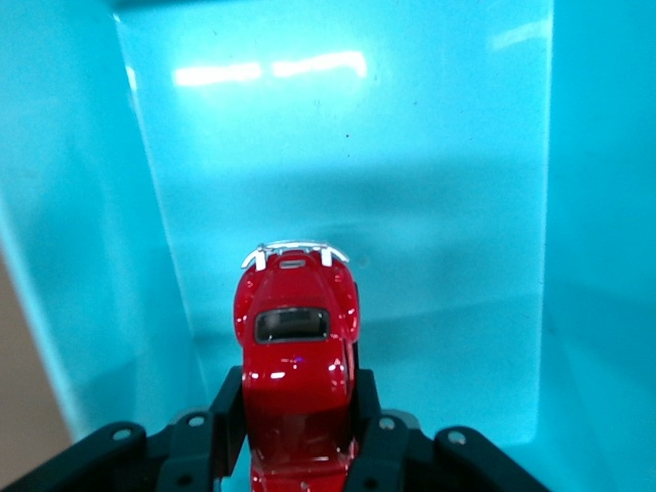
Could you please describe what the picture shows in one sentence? A black gripper is holding a glossy red toy car above the inside of a bright blue container.
What's the depth to the glossy red toy seen at (294, 339)? 131 mm
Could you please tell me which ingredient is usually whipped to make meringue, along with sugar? Egg whites
Can you see whether point (339, 381) or point (223, 30) is farther from the camera? Point (223, 30)
distance camera point (338, 224) 232 mm
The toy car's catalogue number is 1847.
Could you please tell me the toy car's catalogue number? It is 1847.
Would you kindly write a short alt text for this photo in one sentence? A shiny red toy car is held by black gripper jaws over a blue bin.
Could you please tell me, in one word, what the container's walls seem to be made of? Plastic
